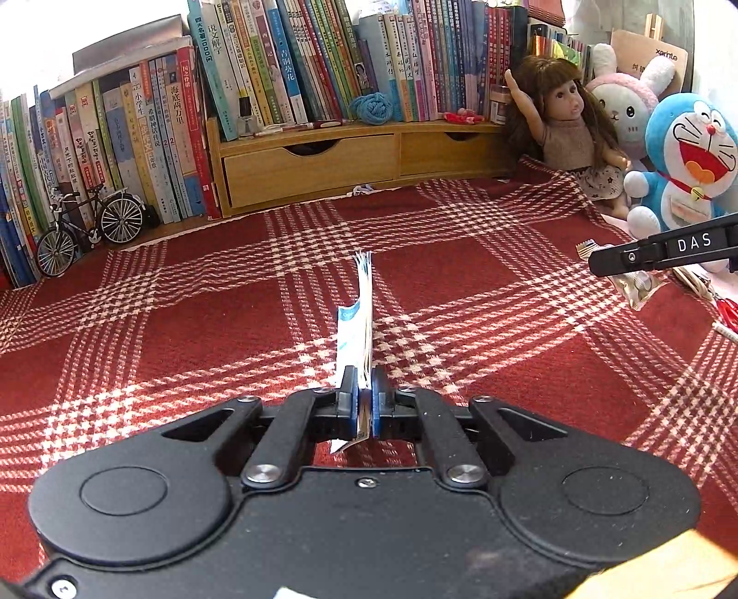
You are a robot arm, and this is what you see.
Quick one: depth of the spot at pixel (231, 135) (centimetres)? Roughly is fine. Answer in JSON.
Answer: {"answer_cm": 40}
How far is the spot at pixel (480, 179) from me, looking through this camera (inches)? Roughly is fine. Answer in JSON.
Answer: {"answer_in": 19}
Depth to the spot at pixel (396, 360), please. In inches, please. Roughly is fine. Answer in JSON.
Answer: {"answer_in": 9}
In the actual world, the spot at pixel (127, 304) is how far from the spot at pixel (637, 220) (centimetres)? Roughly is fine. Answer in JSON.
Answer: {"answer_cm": 60}
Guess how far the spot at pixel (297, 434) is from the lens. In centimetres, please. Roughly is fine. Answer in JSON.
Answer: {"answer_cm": 8}
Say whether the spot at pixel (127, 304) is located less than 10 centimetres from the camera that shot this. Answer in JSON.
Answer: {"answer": false}
